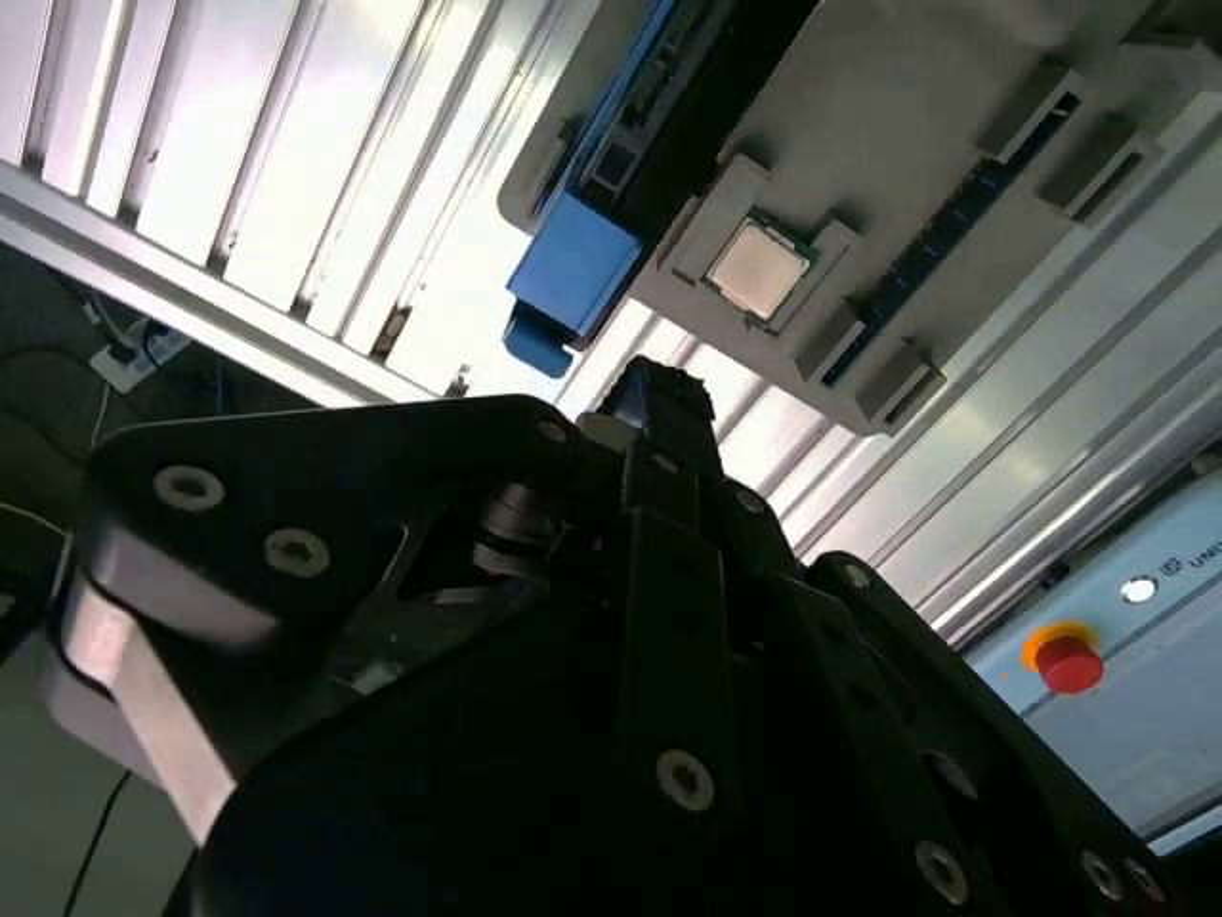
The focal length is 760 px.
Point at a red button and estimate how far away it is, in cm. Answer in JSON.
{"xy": [1072, 667], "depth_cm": 37.9}
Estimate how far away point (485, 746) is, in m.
0.067
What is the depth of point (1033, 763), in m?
0.092
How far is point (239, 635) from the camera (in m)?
0.068
